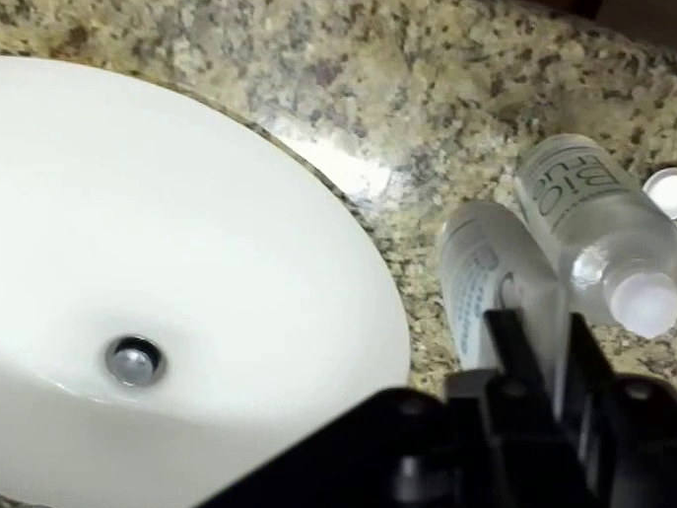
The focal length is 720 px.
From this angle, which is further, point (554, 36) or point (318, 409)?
point (318, 409)

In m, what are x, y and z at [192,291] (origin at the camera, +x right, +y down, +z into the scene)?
(-0.092, 0.024, 0.475)

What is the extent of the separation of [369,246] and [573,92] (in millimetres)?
150

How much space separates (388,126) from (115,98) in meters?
0.155

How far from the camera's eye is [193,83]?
0.417 metres

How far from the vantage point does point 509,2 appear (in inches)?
15.33

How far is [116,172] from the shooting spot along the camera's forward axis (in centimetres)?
44.7

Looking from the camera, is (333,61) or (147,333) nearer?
(333,61)

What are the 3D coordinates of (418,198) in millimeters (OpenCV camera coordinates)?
(48, -33, 432)

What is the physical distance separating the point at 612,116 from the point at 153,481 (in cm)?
41.2

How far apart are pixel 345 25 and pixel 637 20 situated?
678 mm

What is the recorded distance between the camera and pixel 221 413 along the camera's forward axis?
1.696ft

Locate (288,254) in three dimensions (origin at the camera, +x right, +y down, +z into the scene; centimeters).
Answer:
(-3.1, 0.1, 45.6)

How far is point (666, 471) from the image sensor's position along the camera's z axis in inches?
3.73

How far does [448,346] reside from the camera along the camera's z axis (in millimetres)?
471

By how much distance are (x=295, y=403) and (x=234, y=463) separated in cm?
7.4

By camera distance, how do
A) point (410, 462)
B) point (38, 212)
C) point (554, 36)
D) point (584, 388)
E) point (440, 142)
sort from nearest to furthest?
point (410, 462) < point (584, 388) < point (554, 36) < point (440, 142) < point (38, 212)

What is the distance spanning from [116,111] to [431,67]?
0.592ft

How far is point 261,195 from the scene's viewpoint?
0.442 metres

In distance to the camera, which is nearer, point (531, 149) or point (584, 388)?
point (584, 388)

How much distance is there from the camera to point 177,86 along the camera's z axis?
1.376 feet

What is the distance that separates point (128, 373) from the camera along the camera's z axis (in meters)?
0.508

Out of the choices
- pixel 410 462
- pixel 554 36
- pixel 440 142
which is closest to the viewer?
pixel 410 462
